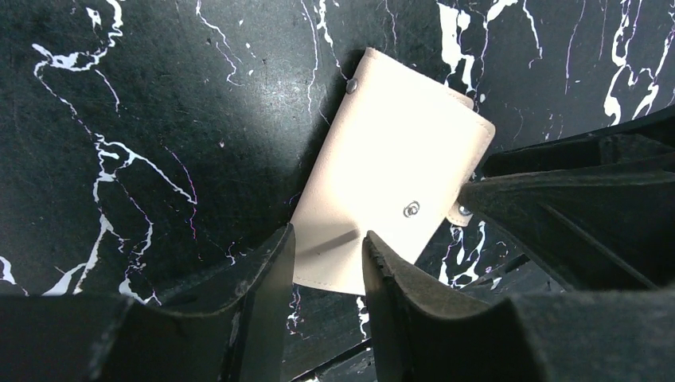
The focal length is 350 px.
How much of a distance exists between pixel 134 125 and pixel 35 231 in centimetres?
5.1

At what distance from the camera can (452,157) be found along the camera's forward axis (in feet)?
0.516

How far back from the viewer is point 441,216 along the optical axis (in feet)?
0.566

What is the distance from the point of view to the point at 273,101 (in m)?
0.134

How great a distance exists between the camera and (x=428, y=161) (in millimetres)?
154

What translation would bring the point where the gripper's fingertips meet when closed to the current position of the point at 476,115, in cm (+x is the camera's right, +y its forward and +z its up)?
(6.7, 0.4, 5.3)

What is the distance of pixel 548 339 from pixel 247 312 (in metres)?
0.054

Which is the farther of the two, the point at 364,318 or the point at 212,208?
the point at 364,318

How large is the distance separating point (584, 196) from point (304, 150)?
0.375 feet

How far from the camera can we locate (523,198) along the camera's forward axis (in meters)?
0.150

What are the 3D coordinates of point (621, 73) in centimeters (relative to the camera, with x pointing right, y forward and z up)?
(19.3, 22.6, 8.0)

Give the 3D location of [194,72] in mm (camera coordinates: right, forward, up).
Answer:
(-47, 118, 42)

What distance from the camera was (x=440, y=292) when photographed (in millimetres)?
81

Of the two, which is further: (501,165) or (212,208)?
(501,165)

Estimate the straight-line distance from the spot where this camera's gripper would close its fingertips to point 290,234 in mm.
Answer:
18

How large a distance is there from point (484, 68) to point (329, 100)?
0.087 m

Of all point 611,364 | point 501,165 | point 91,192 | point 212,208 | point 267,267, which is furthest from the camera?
point 501,165

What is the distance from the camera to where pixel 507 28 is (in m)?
0.168

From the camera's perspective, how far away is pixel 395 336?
7.1cm

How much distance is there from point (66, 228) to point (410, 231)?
5.53 inches

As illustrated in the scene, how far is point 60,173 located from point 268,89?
7.6 centimetres

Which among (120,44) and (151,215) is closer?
(120,44)

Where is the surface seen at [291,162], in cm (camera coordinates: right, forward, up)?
(-1.7, 15.0, 1.4)

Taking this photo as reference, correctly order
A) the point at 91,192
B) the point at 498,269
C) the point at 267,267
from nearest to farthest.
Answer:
the point at 267,267, the point at 91,192, the point at 498,269

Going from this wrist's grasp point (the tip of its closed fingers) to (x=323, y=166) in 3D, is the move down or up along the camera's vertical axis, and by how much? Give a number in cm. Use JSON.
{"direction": "up", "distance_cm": 2.9}

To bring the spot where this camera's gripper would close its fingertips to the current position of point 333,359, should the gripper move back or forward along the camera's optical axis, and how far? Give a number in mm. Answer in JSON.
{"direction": "forward", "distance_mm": 83}

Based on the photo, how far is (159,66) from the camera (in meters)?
0.113
